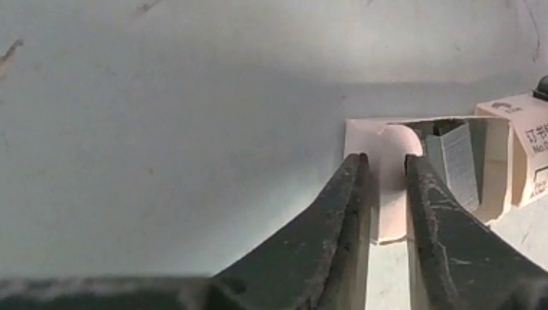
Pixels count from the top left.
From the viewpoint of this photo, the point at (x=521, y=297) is 0.03 m away.
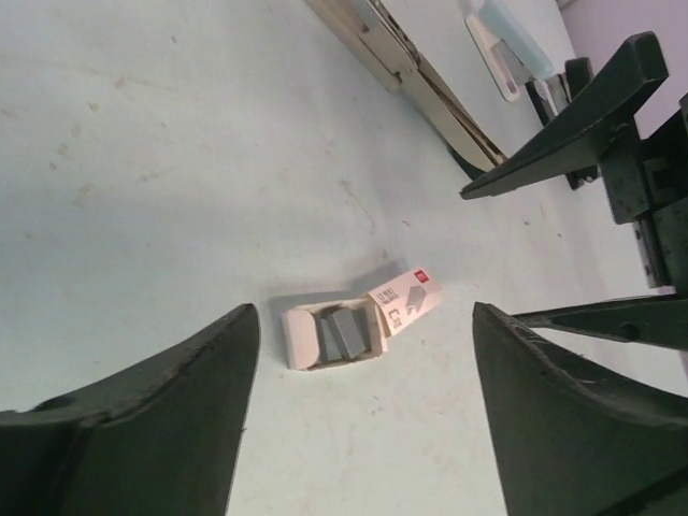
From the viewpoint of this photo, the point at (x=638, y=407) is 0.07 m away.
